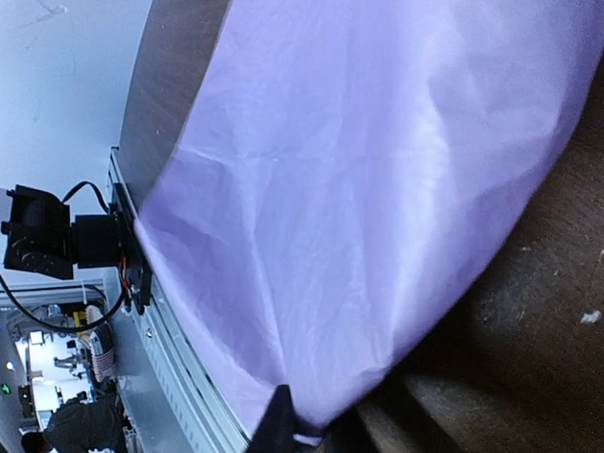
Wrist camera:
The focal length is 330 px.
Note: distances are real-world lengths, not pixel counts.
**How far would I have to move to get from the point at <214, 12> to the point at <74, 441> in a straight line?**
2.491 m.

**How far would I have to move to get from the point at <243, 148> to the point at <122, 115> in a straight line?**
0.433 m.

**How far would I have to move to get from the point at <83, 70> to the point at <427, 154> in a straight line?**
0.517 m.

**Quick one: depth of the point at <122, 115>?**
0.458 m.

